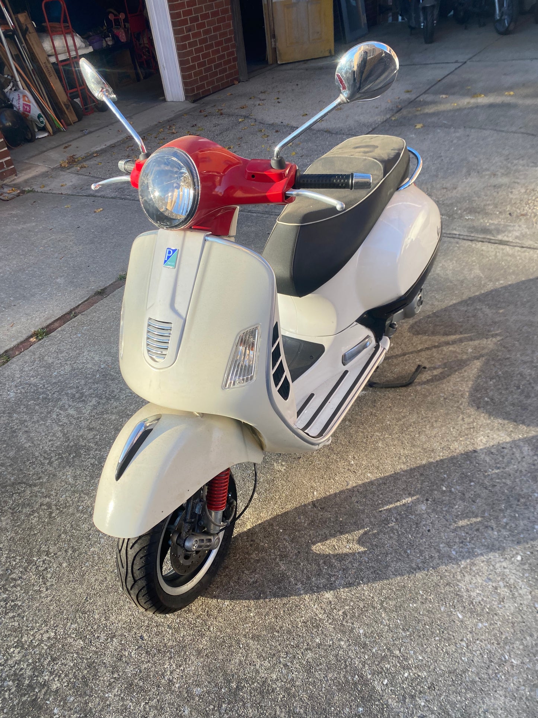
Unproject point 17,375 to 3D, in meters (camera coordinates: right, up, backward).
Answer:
(-1.51, -0.10, -3.29)

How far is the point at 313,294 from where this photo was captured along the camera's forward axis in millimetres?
2443

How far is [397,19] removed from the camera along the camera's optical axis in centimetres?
1036

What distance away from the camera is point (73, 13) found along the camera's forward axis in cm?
936

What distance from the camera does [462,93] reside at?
20.7ft

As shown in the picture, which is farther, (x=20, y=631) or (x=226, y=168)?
(x=20, y=631)

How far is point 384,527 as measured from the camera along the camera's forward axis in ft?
7.18

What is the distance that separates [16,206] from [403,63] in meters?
5.73

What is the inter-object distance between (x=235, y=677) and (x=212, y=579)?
0.36 m

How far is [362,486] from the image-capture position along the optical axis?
7.78 feet

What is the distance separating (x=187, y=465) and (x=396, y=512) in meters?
1.01

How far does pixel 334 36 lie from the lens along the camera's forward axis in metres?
9.37

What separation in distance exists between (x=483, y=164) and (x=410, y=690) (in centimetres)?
428

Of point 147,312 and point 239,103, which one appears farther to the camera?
point 239,103

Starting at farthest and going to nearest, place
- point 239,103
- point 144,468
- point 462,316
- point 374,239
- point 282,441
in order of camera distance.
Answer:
1. point 239,103
2. point 462,316
3. point 374,239
4. point 282,441
5. point 144,468

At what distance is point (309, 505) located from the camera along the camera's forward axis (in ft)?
7.66

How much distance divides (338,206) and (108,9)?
998 centimetres

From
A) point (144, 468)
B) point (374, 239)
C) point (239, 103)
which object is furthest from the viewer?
point (239, 103)

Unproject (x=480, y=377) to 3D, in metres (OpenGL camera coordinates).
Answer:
(1.07, -0.09, -2.78)

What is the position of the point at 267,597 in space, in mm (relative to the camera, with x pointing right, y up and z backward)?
(-7, -879, -2018)

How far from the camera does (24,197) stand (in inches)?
228

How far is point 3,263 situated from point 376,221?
3.34m

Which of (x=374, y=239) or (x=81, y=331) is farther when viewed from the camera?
(x=81, y=331)
